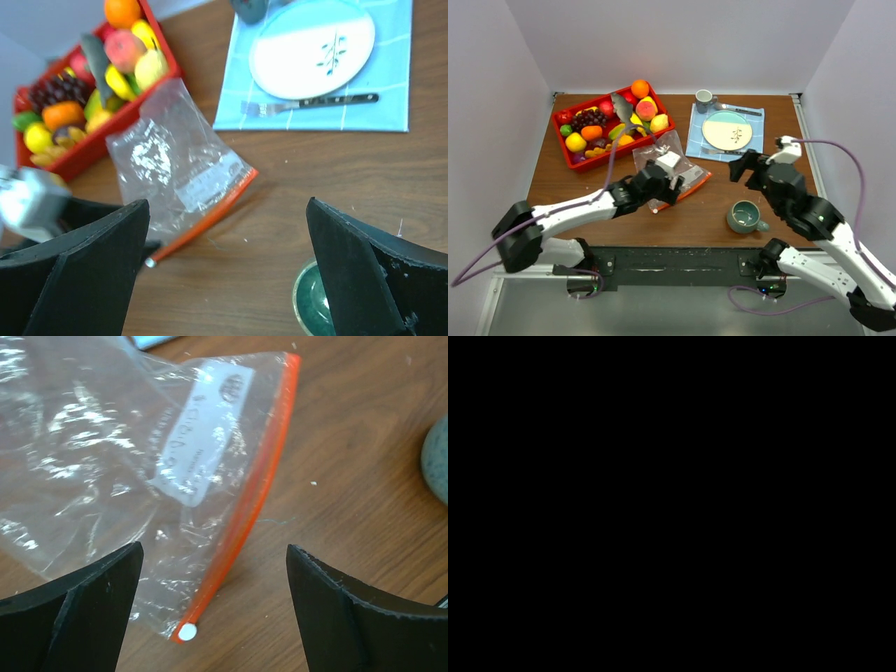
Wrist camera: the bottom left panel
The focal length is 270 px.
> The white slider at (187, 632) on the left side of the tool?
yes
